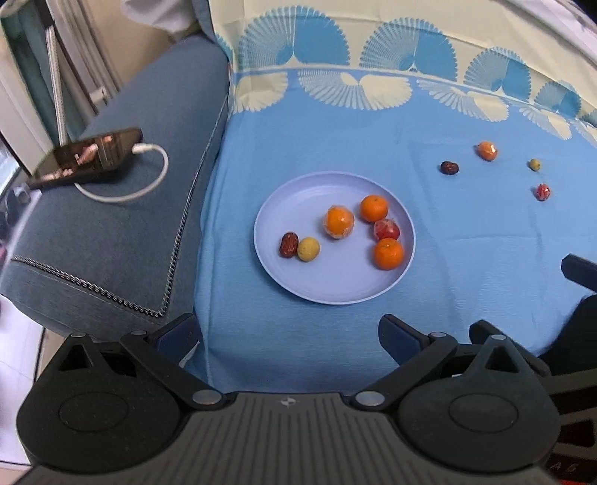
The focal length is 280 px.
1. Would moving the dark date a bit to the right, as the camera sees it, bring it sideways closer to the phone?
no
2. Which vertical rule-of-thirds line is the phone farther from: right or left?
right
